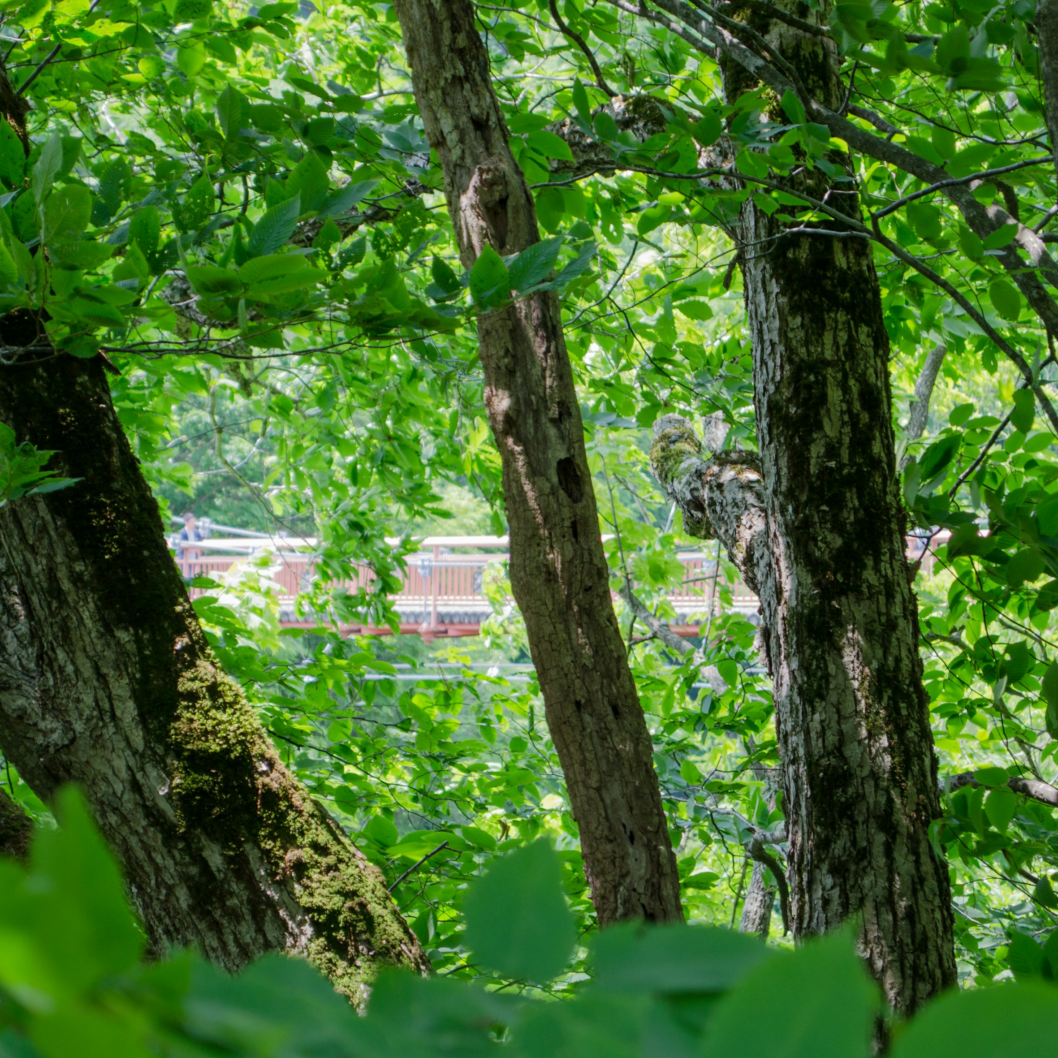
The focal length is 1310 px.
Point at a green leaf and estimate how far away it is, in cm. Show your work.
Location: (52, 913)
Opposite edges: (28, 1003), (79, 789)
Apparent size = sqrt((79 - 28)^2 + (1003 - 789)^2) = 220 px
True size ≈ 11.2 cm
Distance from the camera = focal length * true size / apparent size = 1310 * 11.2 / 220 = 66.7 cm
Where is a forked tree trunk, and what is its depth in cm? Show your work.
Location: (831, 583)
Opposite edges: (771, 23), (900, 1013)
Apparent size = sqrt((900 - 771)^2 + (1013 - 23)^2) = 998 px
True size ≈ 188.1 cm
Distance from the camera = focal length * true size / apparent size = 1310 * 188.1 / 998 = 246.9 cm
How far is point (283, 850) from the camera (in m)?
1.958
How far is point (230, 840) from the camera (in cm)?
192.5
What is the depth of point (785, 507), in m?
2.521
